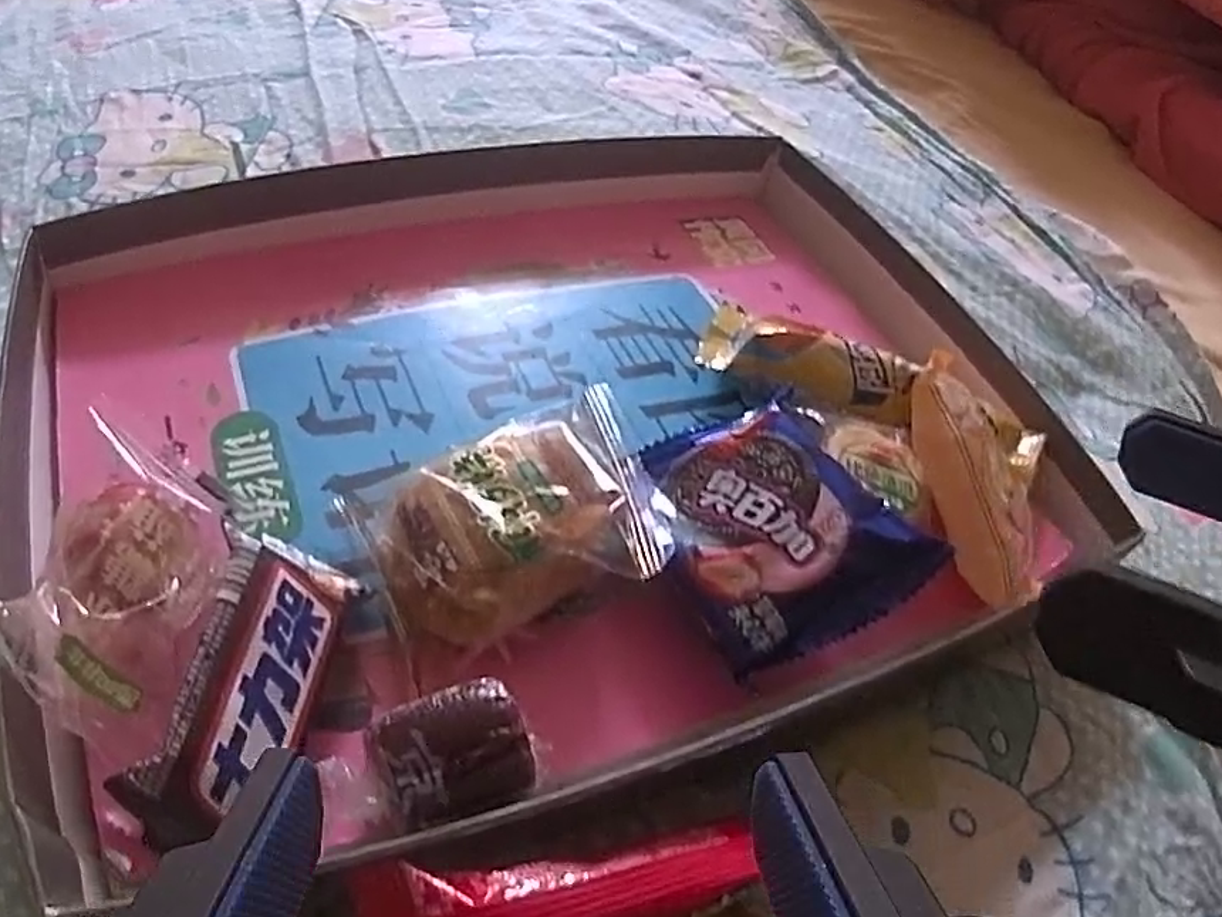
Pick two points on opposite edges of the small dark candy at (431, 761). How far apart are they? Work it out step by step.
True span ≈ 3.0 cm
Edges: (380, 778), (527, 731)
Span in the image = √((527 − 380)² + (778 − 731)²) = 154 px
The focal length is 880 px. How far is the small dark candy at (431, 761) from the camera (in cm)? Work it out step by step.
Depth = focal length × true span / span in the image = 880 × 3.0 / 154 = 17.1 cm
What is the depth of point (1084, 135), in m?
0.552
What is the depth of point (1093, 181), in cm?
49.1
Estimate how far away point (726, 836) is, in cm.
16.5
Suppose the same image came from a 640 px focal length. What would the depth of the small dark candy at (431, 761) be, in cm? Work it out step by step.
Depth = focal length × true span / span in the image = 640 × 3.0 / 154 = 12.5 cm
